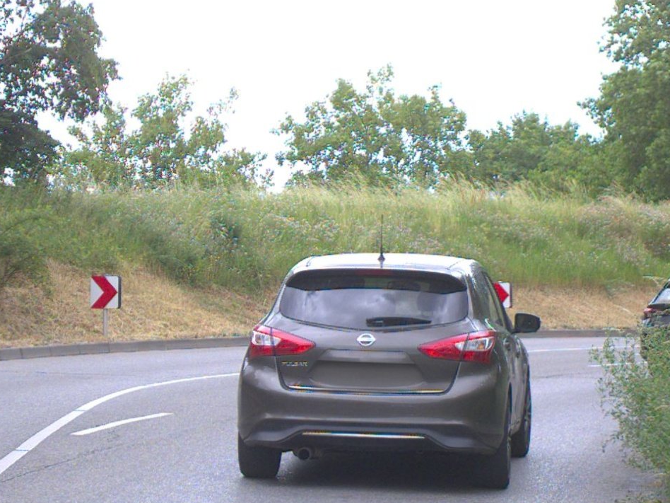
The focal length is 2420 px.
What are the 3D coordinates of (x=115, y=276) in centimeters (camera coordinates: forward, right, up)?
(3739, -340, -38)

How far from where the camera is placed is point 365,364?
14895mm

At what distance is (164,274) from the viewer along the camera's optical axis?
4373 centimetres

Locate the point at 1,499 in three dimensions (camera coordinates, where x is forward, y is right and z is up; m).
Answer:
(14.31, -1.98, -1.46)

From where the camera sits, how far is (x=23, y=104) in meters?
44.8

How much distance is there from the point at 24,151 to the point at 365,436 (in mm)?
31476

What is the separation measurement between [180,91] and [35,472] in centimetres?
5910

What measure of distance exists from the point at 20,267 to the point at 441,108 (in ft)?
141

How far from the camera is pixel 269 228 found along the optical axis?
158 ft

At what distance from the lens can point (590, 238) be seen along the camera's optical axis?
57048 millimetres

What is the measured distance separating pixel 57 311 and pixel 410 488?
22.8 m

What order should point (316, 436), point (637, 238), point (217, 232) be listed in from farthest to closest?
point (637, 238), point (217, 232), point (316, 436)

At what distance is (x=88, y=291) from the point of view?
4027 centimetres

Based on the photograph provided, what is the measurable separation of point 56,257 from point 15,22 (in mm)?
10054

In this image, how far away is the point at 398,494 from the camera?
15.3 m

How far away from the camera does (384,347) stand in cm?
1496

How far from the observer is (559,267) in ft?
178

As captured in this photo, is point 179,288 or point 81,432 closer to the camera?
point 81,432

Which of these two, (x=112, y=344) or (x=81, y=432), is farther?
(x=112, y=344)

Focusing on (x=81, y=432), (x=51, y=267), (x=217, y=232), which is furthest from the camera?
(x=217, y=232)

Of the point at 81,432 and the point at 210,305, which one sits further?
the point at 210,305

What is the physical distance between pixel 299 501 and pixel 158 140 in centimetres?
5855

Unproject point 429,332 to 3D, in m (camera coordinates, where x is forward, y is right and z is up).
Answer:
(15.02, 0.58, -0.50)
